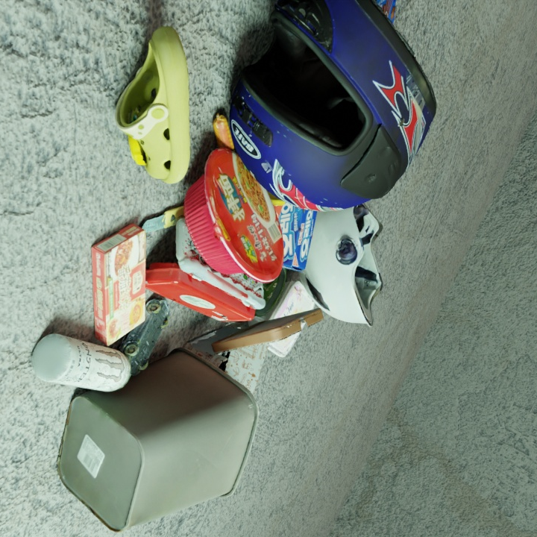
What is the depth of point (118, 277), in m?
0.878
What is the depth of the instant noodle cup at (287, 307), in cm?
133.7
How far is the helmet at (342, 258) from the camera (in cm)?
128.7
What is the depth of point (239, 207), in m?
0.904
